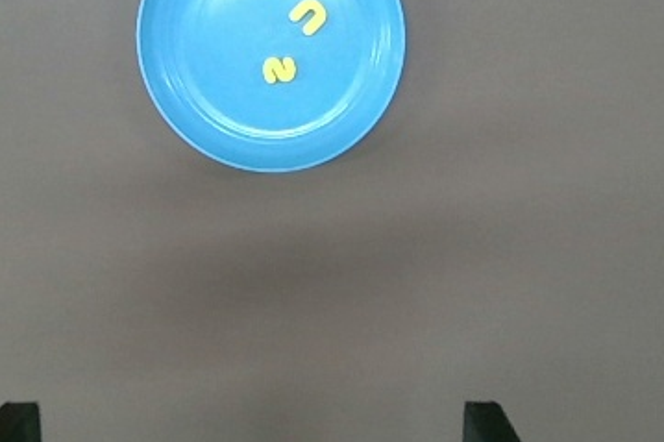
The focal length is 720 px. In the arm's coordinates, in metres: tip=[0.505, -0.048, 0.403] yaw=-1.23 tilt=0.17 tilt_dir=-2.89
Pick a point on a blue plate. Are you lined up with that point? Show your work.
Blue plate: at (270, 87)
Where the gripper would land: (293, 97)
Error right in the picture ≈ -0.017 m
Error up in the picture ≈ 0.007 m
Picture right, in the arm's axes = (cos(yaw), sin(yaw)) = (cos(-1.23), sin(-1.23)) = (0.334, -0.942)
Picture up, in the arm's axes = (-sin(yaw), cos(yaw)) = (0.942, 0.334)
Move = error right · picture right + error up · picture up = -0.017 · (0.334, -0.942) + 0.007 · (0.942, 0.334) = (0.001, 0.018) m
New position = tip + move = (0.505, -0.048) + (0.001, 0.018) = (0.506, -0.030) m
Length of the move = √(0.001² + 0.018²) = 0.018 m
Lined up (within 0.02 m)? 0.018 < 0.02, so yes
